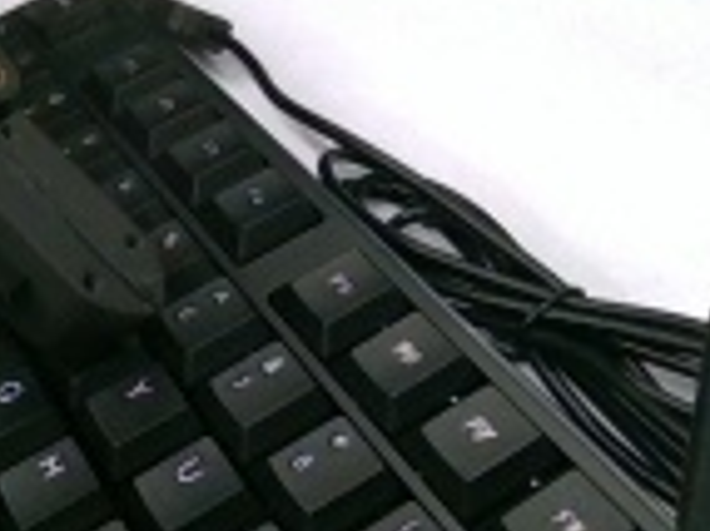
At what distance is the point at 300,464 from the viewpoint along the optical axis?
167mm

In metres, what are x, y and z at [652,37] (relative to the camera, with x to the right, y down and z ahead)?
(0.070, -0.054, 0.271)

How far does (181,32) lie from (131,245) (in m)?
0.102

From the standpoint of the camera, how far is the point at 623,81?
0.260 metres

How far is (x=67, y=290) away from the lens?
0.547ft

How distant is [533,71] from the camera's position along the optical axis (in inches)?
10.43

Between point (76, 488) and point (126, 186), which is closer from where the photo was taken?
point (76, 488)

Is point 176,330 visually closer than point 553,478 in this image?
No

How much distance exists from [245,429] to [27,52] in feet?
0.429

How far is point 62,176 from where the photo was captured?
0.572 feet

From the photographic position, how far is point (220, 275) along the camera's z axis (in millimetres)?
196

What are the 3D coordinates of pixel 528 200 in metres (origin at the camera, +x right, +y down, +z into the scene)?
(0.035, -0.013, 0.235)

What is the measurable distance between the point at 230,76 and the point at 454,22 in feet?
0.194

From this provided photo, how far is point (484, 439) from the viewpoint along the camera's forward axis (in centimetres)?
16.7

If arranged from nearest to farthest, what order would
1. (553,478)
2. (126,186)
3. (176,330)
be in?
(553,478) → (176,330) → (126,186)

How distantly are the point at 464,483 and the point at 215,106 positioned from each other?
0.105 m

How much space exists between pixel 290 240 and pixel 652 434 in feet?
0.237

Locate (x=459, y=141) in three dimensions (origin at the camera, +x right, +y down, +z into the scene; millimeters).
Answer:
(22, -28, 250)

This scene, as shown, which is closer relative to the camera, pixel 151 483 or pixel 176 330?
pixel 151 483

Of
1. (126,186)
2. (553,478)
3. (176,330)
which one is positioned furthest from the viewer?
(126,186)

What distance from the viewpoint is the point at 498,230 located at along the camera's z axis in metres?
0.213

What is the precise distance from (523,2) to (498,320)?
11.8 centimetres

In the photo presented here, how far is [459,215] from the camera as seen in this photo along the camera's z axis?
0.216 metres
